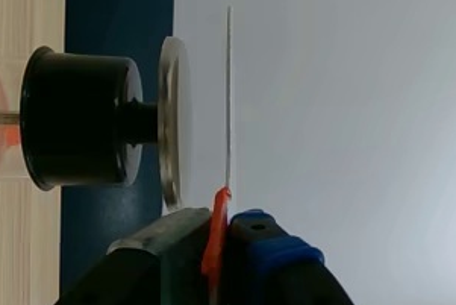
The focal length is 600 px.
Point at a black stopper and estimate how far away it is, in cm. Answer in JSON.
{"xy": [85, 119], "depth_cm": 14.8}
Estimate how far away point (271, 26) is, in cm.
111.2
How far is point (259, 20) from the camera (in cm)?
110.2
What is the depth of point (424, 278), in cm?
198.4
